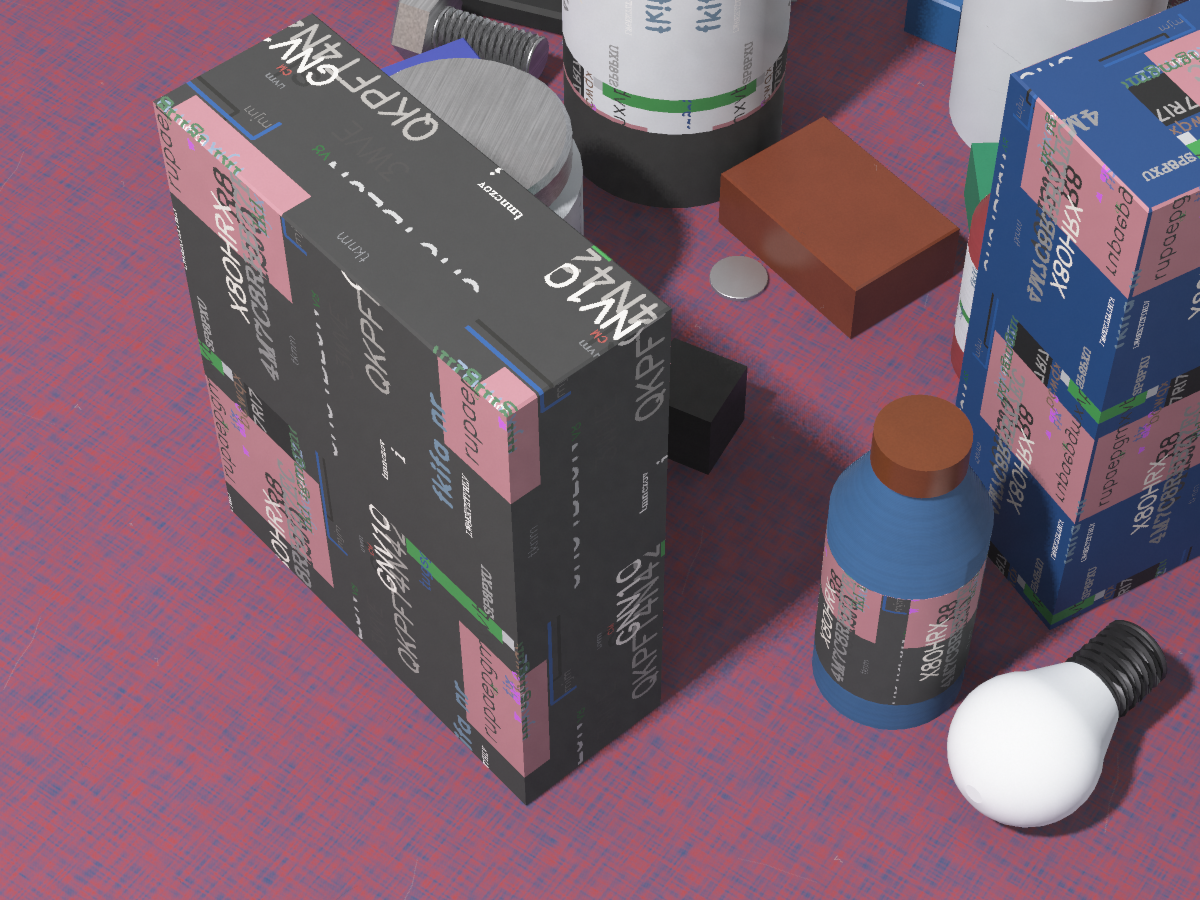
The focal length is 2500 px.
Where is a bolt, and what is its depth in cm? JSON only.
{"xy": [455, 24], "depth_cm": 102.0}
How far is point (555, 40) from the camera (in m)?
1.050
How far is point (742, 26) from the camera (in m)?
0.923
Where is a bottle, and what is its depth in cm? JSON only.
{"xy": [902, 569], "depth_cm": 76.5}
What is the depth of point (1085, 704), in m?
0.789
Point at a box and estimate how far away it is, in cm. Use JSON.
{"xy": [838, 226], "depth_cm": 94.2}
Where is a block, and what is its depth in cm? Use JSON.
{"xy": [703, 405], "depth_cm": 88.4}
